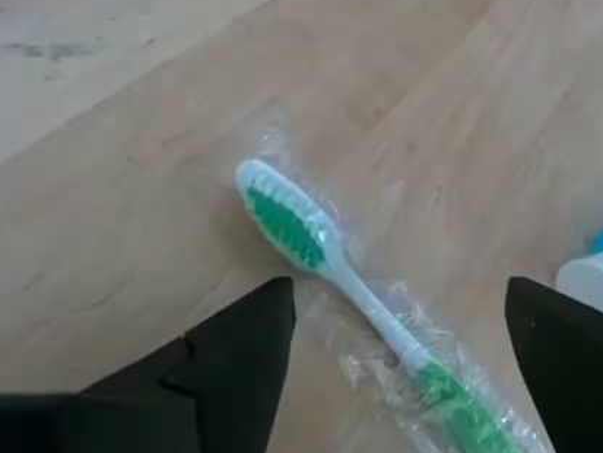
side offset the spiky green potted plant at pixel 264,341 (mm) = spiky green potted plant not visible
